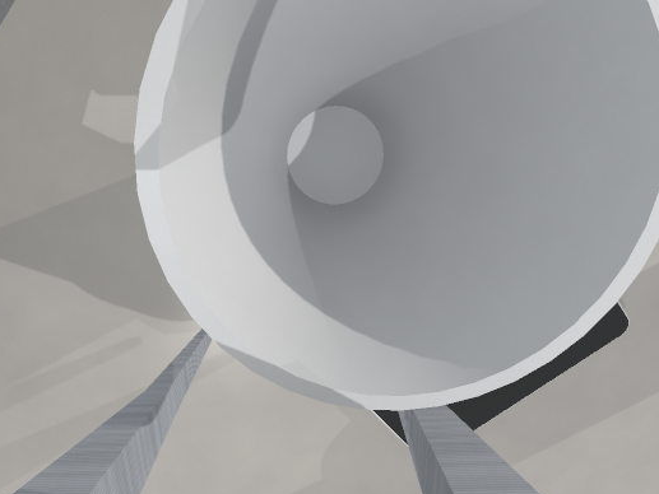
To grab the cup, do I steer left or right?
Easy: right.
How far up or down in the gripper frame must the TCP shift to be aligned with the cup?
A correction of 82 mm up.
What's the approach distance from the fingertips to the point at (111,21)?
About 16 mm.
